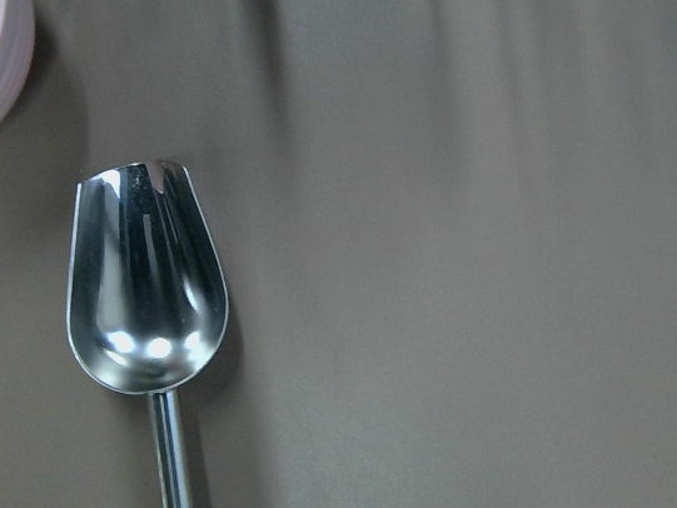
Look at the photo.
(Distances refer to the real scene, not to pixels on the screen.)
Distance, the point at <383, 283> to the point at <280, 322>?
7.3 centimetres

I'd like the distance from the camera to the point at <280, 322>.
38.3 centimetres

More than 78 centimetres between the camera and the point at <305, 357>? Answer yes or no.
no

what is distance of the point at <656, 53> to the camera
38.3 centimetres

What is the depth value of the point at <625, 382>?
38.6 centimetres

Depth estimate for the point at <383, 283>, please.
38.3 centimetres

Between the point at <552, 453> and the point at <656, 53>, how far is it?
27.2 centimetres

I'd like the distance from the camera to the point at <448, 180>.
38.2 centimetres

